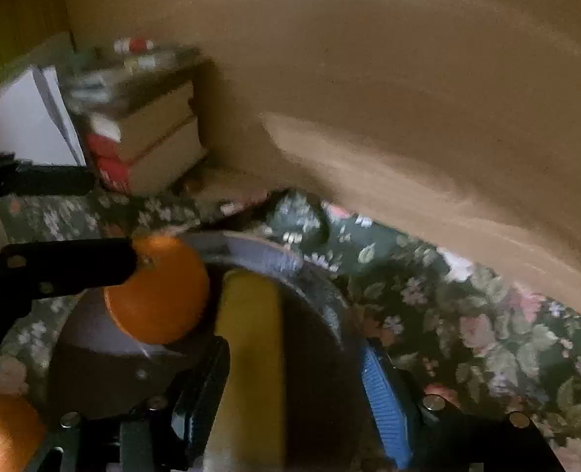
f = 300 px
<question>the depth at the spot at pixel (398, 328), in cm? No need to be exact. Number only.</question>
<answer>18</answer>
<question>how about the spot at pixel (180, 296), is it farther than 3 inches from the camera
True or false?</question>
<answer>true</answer>
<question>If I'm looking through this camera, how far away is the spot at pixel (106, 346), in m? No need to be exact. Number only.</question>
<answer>0.16</answer>
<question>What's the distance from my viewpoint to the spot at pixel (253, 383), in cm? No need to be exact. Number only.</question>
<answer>13</answer>
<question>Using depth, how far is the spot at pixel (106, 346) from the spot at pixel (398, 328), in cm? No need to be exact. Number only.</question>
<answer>19</answer>
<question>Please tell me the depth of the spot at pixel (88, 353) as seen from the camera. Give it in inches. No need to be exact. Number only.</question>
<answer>6</answer>
